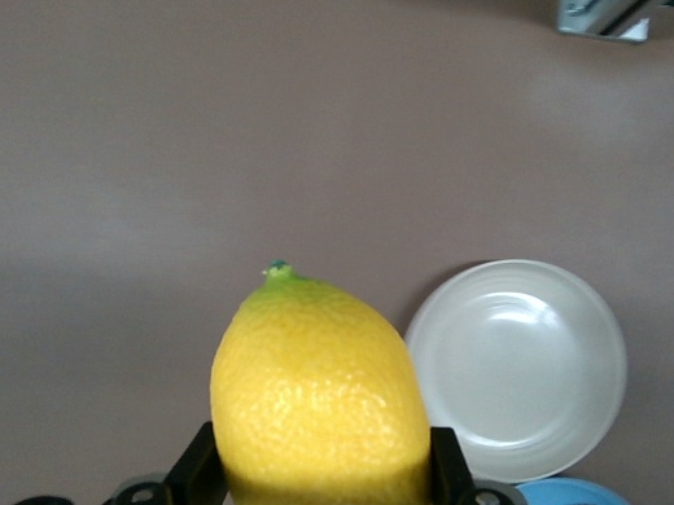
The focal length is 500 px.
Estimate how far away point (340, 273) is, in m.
0.459
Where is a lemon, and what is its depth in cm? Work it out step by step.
Location: (320, 422)
Opposite edges: (216, 444), (418, 389)
Size in the image = sqrt((418 - 216)**2 + (444 - 389)**2) = 209 px
Actual size ~ 6.0 cm
Distance from the camera = focal length * actual size / size in the image = 500 * 6.0 / 209 = 14.4 cm
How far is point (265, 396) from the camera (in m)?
0.135
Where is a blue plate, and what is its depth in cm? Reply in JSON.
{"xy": [547, 496], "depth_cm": 45.8}
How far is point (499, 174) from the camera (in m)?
0.464
